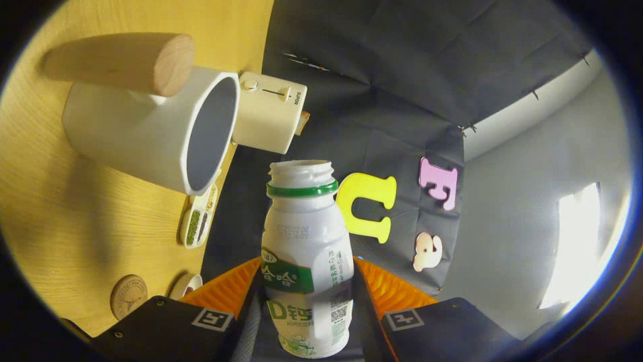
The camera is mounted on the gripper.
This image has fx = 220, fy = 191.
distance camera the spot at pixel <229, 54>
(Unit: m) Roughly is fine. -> 0.30 meters
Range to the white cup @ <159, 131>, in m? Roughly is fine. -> 0.07 meters
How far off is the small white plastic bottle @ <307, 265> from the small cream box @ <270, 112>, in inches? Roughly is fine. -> 15 inches
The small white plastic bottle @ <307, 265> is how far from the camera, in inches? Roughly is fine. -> 4 inches
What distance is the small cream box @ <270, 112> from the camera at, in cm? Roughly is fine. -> 40 centimeters
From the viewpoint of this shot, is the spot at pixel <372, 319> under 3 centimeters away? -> no
